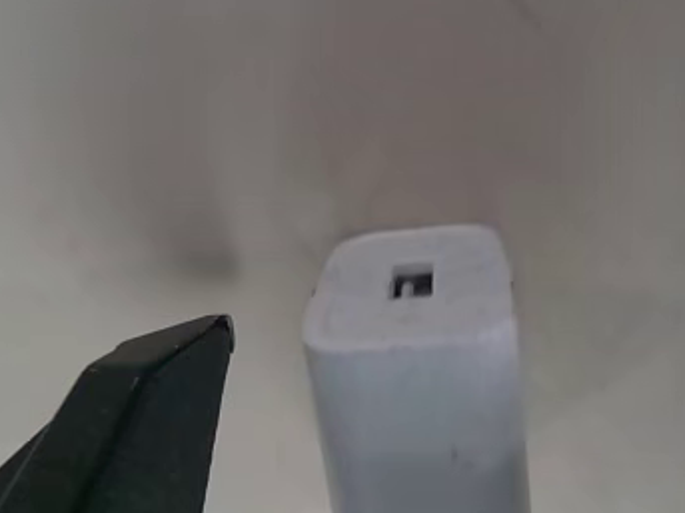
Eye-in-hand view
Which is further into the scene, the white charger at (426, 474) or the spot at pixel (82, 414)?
white charger at (426, 474)

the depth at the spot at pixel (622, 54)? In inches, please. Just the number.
4.0

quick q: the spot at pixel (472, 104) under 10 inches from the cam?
yes

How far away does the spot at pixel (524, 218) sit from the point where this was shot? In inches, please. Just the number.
4.3

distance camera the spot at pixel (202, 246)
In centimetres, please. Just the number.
11.8

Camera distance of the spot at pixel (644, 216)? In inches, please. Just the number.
4.3

